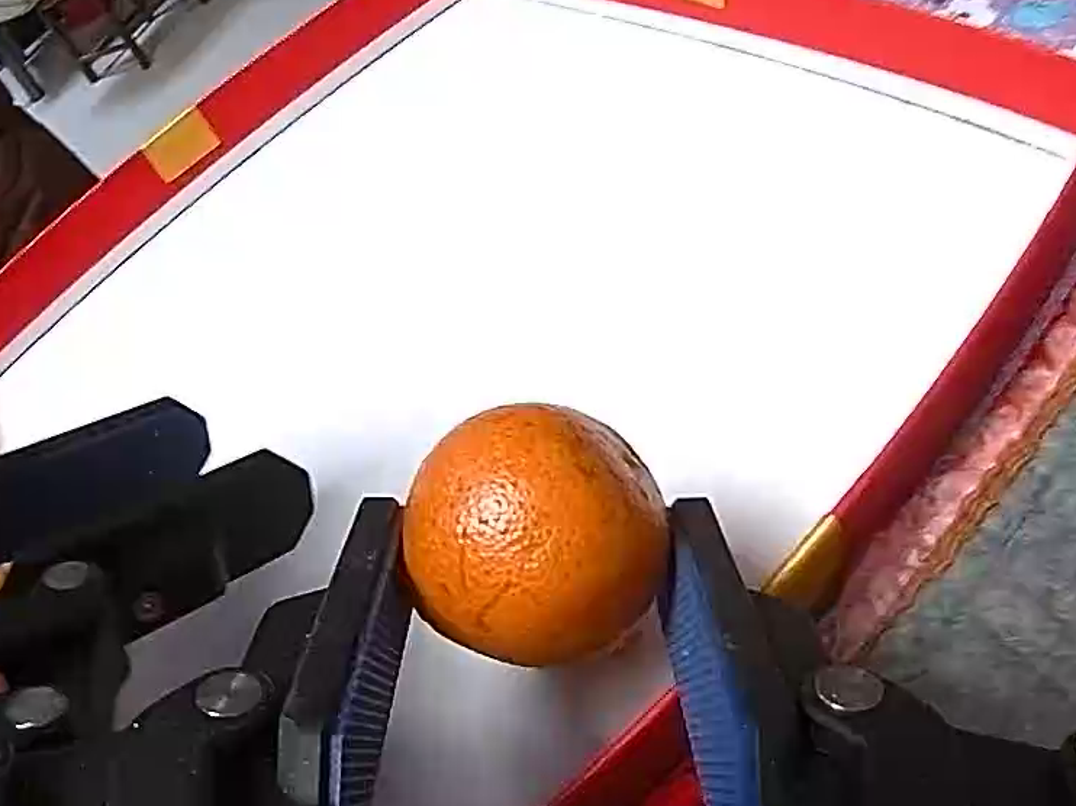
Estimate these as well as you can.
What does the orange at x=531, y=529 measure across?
Somewhere near 3.4 centimeters.
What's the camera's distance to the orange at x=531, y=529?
The camera is 10.2 centimeters from the orange at x=531, y=529.
